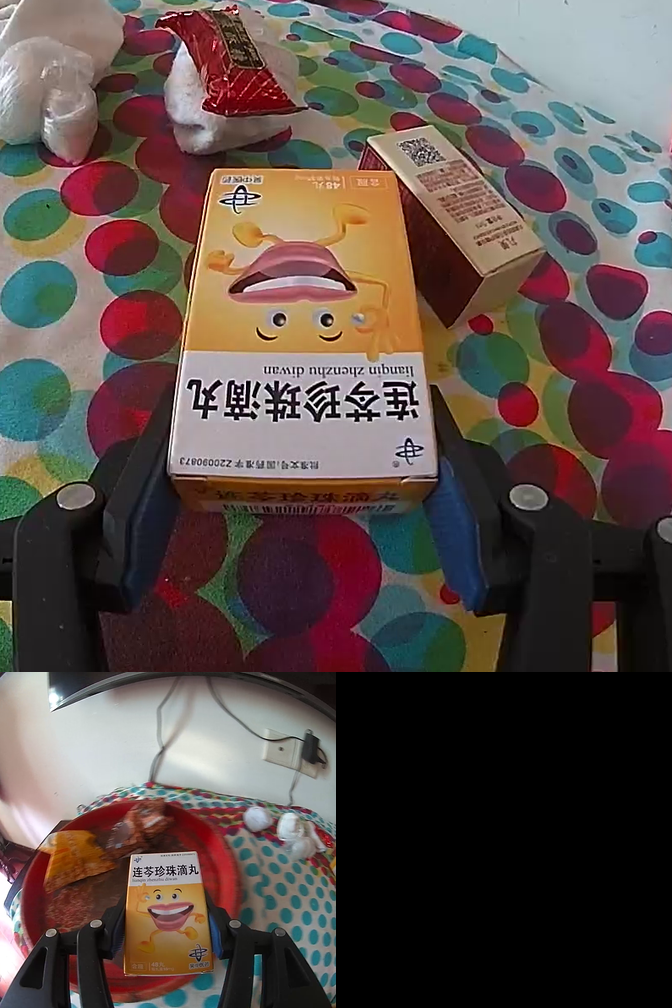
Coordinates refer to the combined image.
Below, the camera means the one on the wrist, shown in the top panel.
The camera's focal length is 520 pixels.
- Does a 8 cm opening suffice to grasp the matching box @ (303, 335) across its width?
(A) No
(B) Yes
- (B)
